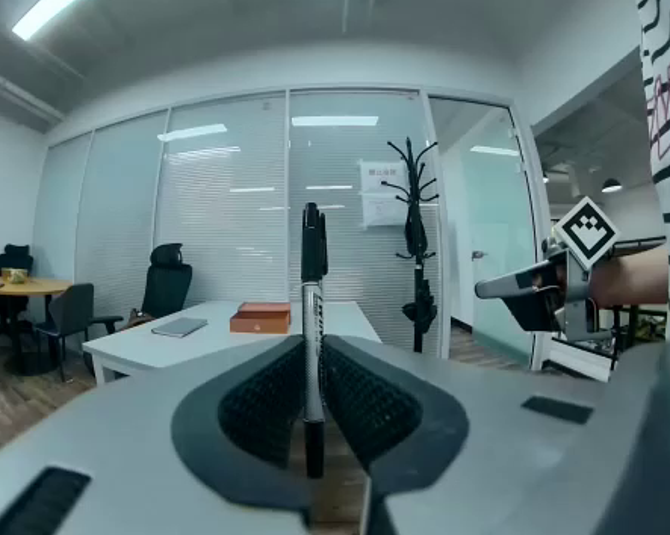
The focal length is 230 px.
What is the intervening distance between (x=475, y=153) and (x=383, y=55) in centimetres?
121.3

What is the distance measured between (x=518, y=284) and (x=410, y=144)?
129.1cm

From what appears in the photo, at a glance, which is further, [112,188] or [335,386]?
[112,188]

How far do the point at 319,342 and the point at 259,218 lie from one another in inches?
60.34

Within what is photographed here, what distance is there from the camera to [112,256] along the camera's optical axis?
4.757ft

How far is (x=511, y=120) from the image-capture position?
1.620 meters

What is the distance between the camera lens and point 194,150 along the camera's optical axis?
1.448 metres

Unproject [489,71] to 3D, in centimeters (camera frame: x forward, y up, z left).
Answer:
(152.7, 182.3, -159.2)

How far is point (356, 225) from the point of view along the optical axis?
1.557 metres

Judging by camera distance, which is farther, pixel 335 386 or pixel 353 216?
pixel 353 216

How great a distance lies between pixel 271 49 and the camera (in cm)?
140.8

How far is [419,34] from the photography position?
4.797 ft

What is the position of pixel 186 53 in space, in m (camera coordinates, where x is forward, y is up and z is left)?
(1.351, 2.058, 1.442)

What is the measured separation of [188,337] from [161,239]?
3.787 ft

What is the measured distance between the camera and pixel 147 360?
21.44 inches

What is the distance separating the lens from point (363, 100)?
4.933 ft

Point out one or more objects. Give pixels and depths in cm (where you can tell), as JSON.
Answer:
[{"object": "pen", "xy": [310, 324], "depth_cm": 11.8}, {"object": "distant box", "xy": [262, 319]}]
